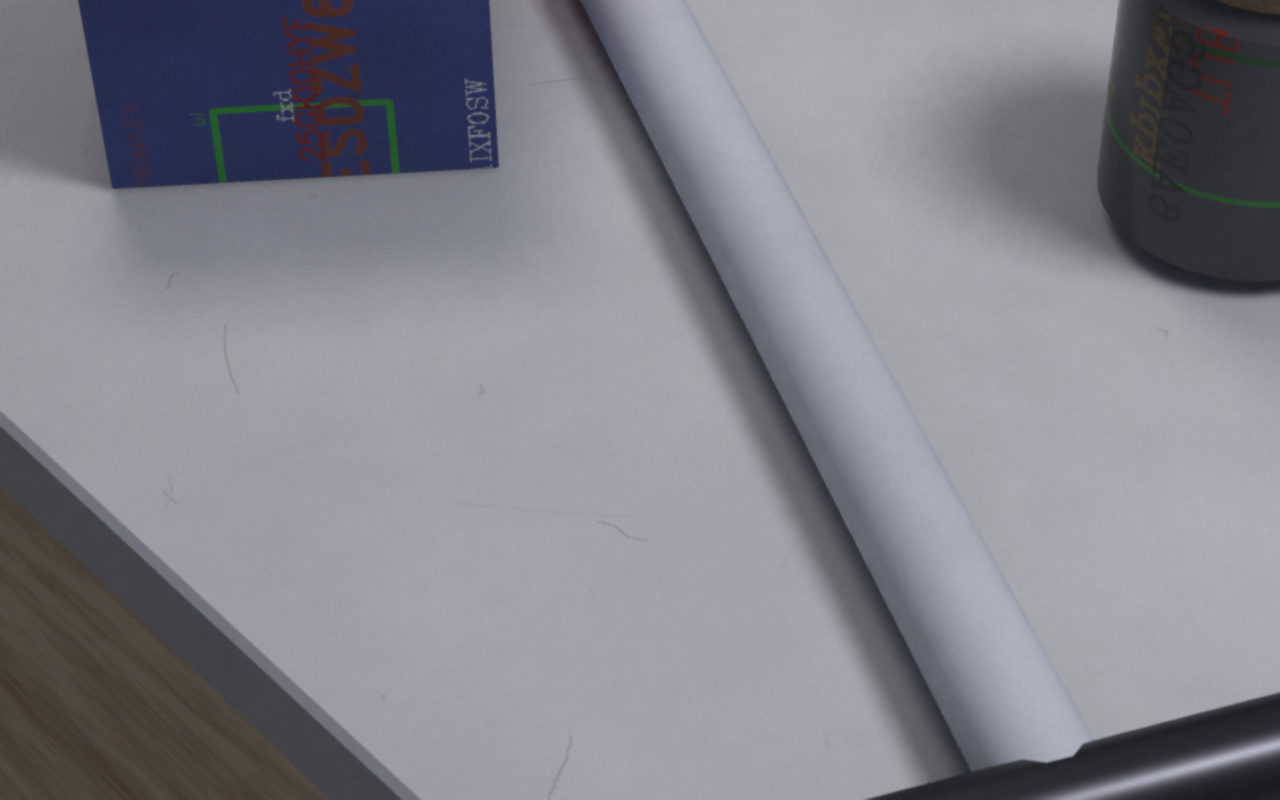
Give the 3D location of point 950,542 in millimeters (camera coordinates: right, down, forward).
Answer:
(66, 30, 600)

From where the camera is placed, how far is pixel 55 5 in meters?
0.79

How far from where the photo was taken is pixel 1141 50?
667 millimetres

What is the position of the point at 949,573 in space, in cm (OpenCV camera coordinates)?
(6.5, 3.6, 59.4)

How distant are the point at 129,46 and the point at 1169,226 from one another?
0.26m

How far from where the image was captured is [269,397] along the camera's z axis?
2.205ft

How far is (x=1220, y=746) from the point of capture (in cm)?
55.8

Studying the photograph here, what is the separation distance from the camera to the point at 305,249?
0.71 m

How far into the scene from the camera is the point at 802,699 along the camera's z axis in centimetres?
60.3

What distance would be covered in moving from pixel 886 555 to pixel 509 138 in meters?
0.19

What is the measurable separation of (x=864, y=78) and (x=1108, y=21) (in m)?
0.07

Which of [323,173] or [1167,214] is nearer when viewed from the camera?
[1167,214]

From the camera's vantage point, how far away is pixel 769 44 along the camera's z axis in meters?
0.77

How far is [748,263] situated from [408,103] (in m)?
0.10

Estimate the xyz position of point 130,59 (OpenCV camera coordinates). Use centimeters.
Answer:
(-12.6, -8.4, 70.1)

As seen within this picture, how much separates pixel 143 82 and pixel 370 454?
120 millimetres

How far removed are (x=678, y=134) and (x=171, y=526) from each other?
0.16 m

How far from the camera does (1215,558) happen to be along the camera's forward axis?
63.1 cm

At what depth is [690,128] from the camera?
2.318 feet

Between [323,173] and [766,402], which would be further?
[323,173]
